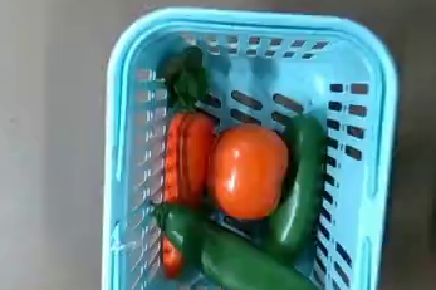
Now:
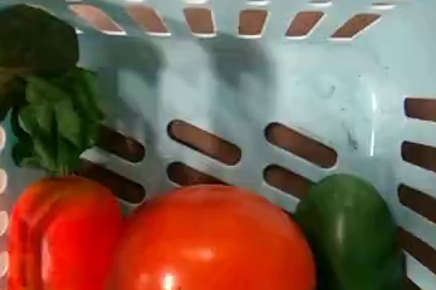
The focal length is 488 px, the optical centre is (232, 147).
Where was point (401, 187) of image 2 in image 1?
[327, 119]
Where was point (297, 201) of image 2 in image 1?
[284, 127]
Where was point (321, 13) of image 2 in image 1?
[294, 52]
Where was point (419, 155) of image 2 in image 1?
[333, 106]
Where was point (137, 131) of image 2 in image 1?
[218, 94]
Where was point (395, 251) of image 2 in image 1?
[323, 144]
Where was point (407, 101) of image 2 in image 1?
[331, 85]
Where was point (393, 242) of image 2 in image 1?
[322, 140]
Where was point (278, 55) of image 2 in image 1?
[280, 64]
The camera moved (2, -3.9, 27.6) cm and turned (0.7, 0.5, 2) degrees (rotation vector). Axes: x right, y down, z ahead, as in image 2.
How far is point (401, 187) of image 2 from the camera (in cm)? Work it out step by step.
Same point in image 1: (327, 119)
Lens distortion: small
Without the rotation = (327, 119) rotated by (-0.7, -0.5, -2) degrees = (322, 122)
Parallax in x = 322 - 401 = -79 px
Pixels from centre = 322 - 232 = 90 px
Depth = (focal length * move right - pixels from centre * move ahead) / parallax = (488 * 2 - 90 * 27.6) / (-79) = (976 - 2484) / (-79) = -1508 / (-79) = 19.1 cm
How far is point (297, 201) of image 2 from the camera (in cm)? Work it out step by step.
Same point in image 1: (284, 127)
Lens distortion: small
Without the rotation = (284, 127) rotated by (-0.7, -0.5, -2) degrees = (279, 131)
Parallax in y = 131 - 201 = -70 px
Pixels from centre = 131 - 147 = -16 px
Depth = (focal length * move down - pixels from centre * move ahead) / parallax = (488 * (-3.9) - (-16) * 27.6) / (-70) = (-1903.2 - (-441.6)) / (-70) = -1461.6 / (-70) = 20.9 cm
